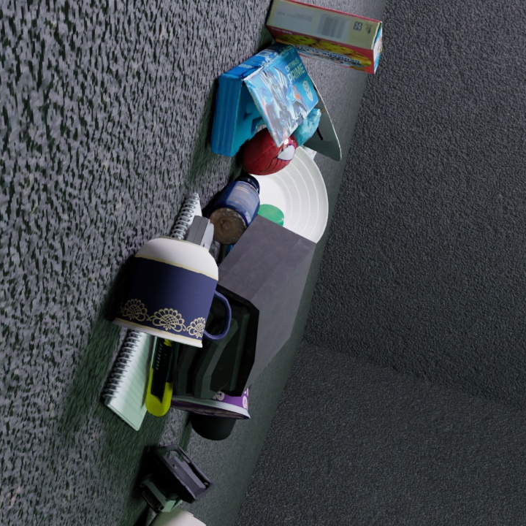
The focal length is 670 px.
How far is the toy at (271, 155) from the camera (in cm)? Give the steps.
Endpoints: (240, 159), (318, 127)
Real size: about 11.7 cm
Size in pixels = sqrt((318 - 240)^2 + (159 - 127)^2) = 84 px
Distance = focal length * real size / size in pixels = 670 * 11.7 / 84 = 93.3 cm
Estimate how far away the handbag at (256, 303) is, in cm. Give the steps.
Endpoints: (287, 228), (208, 398)
Real size: about 22.1 cm
Size in pixels = sqrt((287 - 208)^2 + (398 - 228)^2) = 187 px
Distance = focal length * real size / size in pixels = 670 * 22.1 / 187 = 79.2 cm
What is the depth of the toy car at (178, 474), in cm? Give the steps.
Endpoints: (146, 449), (193, 502)
Real size: about 10.3 cm
Size in pixels = sqrt((193 - 146)^2 + (502 - 449)^2) = 71 px
Distance = focal length * real size / size in pixels = 670 * 10.3 / 71 = 97.2 cm
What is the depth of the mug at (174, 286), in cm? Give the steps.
Endpoints: (112, 299), (225, 299)
Real size: about 10.7 cm
Size in pixels = 225 - 112 = 113 px
Distance = focal length * real size / size in pixels = 670 * 10.7 / 113 = 63.4 cm
